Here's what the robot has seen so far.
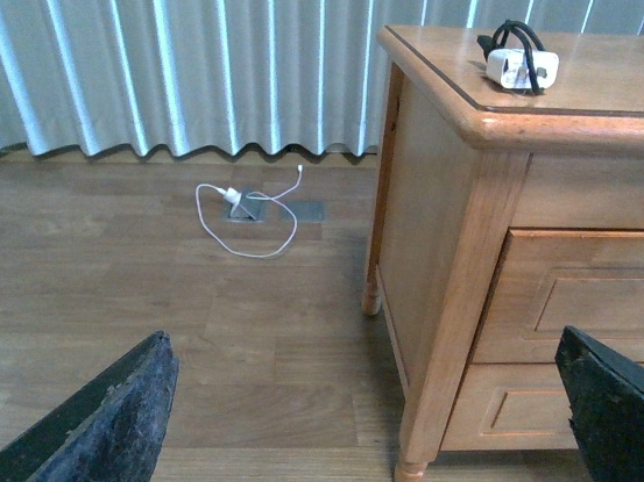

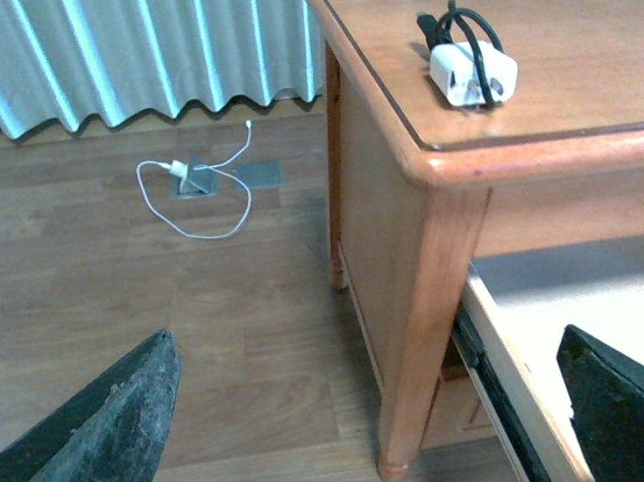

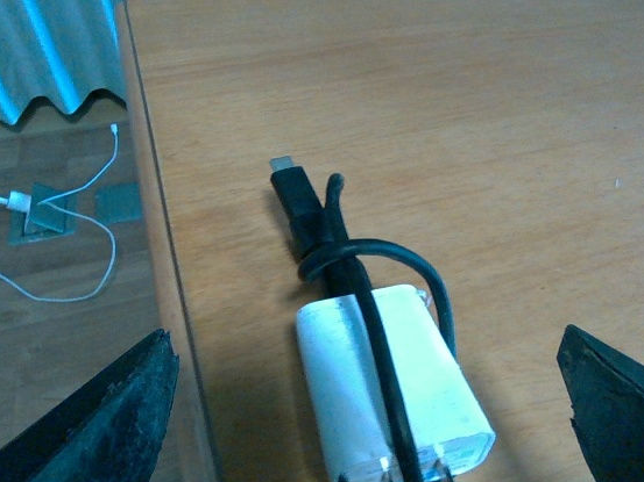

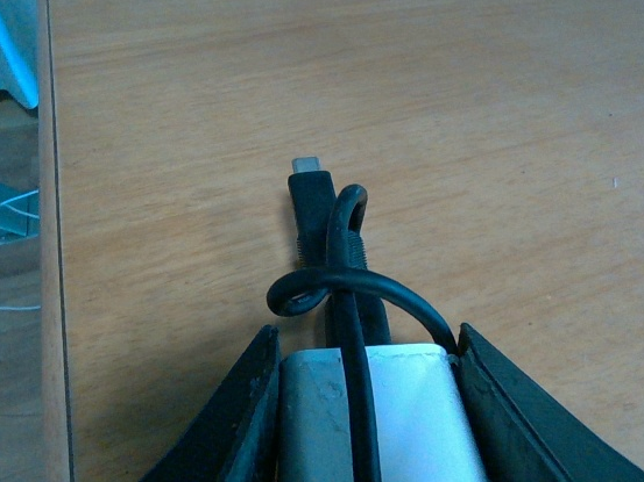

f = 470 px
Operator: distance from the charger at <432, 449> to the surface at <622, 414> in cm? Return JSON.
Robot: {"value_cm": 7.3}
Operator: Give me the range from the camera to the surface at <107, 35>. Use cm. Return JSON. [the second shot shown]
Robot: {"value_cm": 125.0}
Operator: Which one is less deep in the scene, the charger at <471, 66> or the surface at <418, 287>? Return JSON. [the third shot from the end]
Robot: {"value": "charger at <471, 66>"}
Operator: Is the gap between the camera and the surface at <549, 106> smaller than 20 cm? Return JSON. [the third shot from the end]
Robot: {"value": false}
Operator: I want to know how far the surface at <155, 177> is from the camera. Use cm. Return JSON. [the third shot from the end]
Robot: {"value_cm": 120.1}
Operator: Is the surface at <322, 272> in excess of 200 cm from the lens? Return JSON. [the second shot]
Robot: {"value": false}
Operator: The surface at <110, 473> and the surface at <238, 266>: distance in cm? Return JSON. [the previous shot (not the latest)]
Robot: {"value_cm": 10.0}
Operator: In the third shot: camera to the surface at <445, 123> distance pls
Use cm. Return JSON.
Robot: {"value_cm": 24.6}
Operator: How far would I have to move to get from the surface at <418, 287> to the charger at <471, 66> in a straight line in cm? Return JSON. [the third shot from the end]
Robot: {"value_cm": 14.4}
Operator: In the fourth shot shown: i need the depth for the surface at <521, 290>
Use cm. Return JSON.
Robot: {"value_cm": 14.3}
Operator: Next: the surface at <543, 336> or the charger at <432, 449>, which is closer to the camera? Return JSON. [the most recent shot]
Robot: {"value": "charger at <432, 449>"}
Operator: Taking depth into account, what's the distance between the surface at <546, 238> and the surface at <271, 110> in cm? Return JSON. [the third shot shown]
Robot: {"value_cm": 14.8}
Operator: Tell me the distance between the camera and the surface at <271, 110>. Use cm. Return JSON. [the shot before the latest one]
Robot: {"value_cm": 24.7}
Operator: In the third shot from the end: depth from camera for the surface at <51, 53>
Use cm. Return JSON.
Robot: {"value_cm": 123.4}
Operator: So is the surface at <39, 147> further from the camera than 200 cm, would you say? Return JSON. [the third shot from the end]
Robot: {"value": false}
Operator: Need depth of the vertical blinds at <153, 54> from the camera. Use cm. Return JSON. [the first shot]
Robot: {"value_cm": 135.1}
